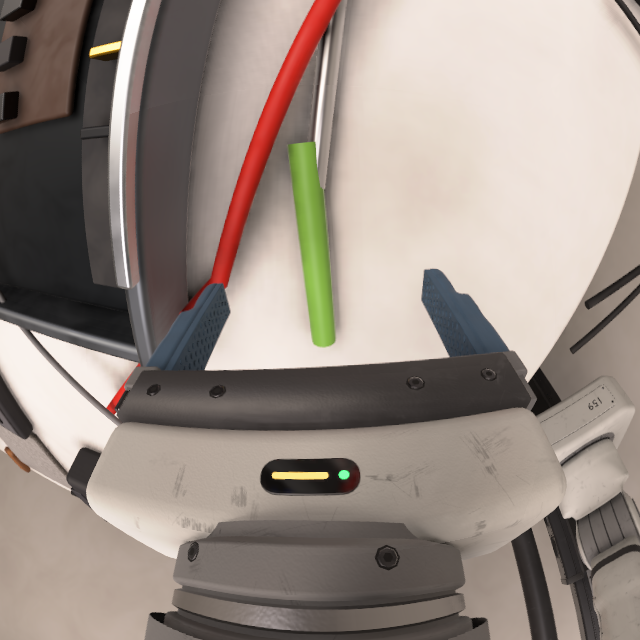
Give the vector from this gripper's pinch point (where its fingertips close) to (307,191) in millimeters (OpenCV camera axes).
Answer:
(-10, -62, 7)

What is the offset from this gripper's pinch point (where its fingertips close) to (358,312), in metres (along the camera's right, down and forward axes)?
(0.029, 0.010, 0.079)

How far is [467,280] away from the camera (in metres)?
0.223

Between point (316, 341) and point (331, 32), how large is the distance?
22.0cm

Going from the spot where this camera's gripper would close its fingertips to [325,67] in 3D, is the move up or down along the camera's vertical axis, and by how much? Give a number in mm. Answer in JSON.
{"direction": "up", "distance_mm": 130}

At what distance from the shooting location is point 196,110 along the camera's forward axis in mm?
150

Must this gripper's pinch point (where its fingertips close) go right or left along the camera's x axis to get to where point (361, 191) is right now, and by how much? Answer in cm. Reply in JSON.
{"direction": "right", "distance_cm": 2.6}

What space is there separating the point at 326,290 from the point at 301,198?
0.221ft

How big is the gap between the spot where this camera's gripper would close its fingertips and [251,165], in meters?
0.083

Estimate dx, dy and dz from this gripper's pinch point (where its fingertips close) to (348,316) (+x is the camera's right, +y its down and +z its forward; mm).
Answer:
(21, 13, 81)

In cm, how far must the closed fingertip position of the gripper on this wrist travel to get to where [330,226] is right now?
6.3

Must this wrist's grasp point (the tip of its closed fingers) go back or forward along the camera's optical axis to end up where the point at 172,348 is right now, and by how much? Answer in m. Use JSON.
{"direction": "back", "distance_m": 0.052}

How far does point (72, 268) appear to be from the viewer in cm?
19.8

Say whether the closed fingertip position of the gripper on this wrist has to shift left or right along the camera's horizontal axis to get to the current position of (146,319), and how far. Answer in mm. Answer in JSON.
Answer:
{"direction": "left", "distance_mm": 110}

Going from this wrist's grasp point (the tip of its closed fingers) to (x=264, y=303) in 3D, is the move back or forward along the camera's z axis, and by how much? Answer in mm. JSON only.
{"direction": "forward", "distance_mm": 76}

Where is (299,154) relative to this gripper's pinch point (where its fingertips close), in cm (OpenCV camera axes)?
(-1.4, -8.1, -0.5)

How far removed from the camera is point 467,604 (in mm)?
797

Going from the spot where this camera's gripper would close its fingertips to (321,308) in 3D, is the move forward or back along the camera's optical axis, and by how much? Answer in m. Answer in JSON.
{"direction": "forward", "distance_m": 0.054}

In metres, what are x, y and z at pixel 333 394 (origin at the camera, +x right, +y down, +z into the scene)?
(0.003, 0.018, 0.070)
